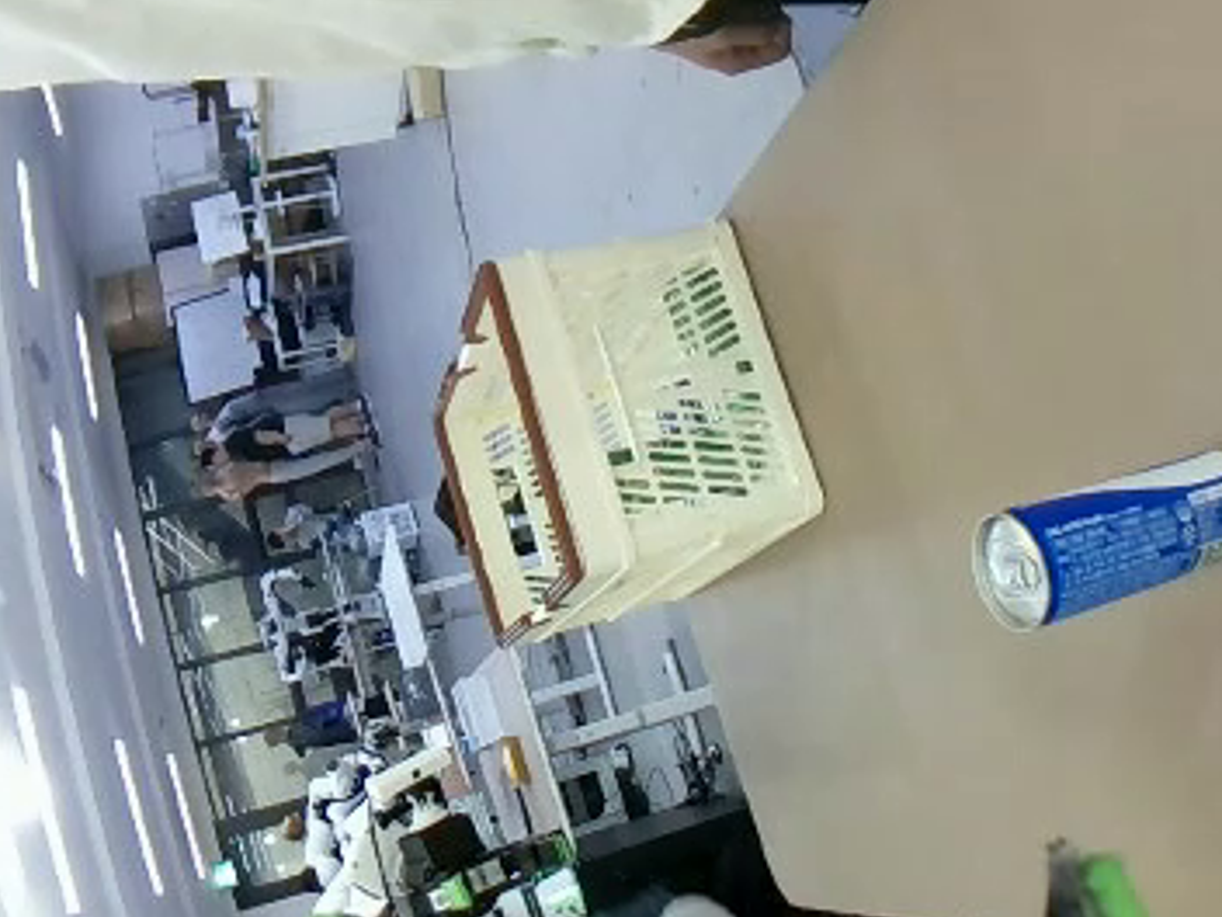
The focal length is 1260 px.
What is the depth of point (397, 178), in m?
5.300
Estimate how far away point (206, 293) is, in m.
5.313
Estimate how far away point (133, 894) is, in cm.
504.0
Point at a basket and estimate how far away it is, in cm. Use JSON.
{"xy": [619, 435], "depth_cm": 91.0}
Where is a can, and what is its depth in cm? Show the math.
Location: (1060, 557)
Edge pixels: (1099, 486), (1134, 592)
Span in pixels = sqrt((1134 - 1099)^2 + (592 - 486)^2) = 112 px
Actual span: about 4.9 cm
Distance = focal length * actual span / span in pixels = 1260 * 4.9 / 112 = 55.1 cm
